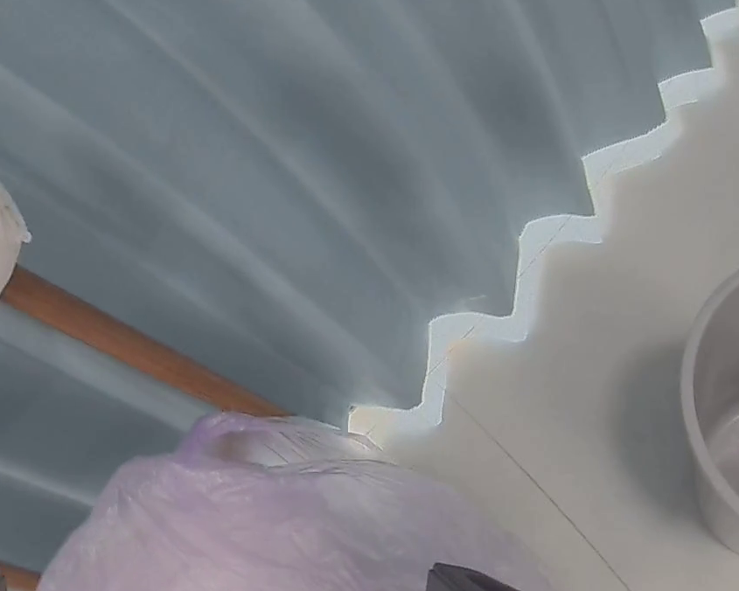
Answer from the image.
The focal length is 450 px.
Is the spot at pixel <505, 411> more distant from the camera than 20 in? Yes.
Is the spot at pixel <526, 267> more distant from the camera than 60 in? No.
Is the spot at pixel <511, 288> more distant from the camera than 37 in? No.
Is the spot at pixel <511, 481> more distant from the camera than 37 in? No.
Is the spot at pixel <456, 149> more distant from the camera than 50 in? No.
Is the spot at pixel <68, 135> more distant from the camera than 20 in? No.
